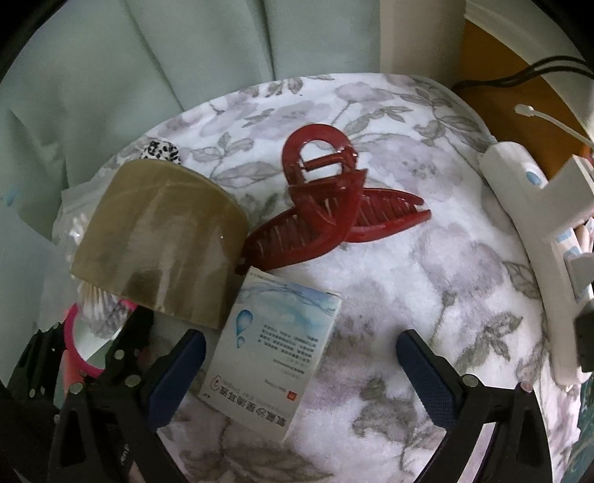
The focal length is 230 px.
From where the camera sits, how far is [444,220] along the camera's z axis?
12.5 cm

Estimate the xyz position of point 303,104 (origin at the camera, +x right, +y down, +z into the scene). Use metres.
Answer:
(0.006, -0.139, 0.207)

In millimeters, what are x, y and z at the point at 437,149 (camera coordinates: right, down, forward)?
(111, -76, 152)

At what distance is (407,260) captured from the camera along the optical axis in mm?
119

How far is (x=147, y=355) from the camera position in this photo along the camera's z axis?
0.123m

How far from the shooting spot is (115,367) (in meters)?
0.081

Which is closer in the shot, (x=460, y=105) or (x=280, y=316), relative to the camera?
(x=280, y=316)

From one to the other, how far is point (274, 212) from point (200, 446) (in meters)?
0.158

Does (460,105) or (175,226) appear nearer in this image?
(175,226)

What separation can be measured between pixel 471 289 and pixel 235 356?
0.423 ft

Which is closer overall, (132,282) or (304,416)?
(132,282)

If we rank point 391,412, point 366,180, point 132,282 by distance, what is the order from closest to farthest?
point 132,282 → point 391,412 → point 366,180

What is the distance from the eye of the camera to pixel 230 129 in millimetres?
211

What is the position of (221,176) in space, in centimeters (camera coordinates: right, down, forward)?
(-6.1, -5.4, 17.9)

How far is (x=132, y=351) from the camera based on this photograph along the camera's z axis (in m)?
0.103

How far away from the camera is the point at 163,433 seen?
96 mm

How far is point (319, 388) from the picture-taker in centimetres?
9.9

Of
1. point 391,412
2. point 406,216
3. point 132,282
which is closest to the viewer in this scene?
point 132,282

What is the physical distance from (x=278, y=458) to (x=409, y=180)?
0.189 meters

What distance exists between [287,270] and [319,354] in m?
0.056

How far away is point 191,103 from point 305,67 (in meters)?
0.138

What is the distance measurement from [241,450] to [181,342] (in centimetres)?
7.3

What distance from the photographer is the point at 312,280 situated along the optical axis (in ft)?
0.412
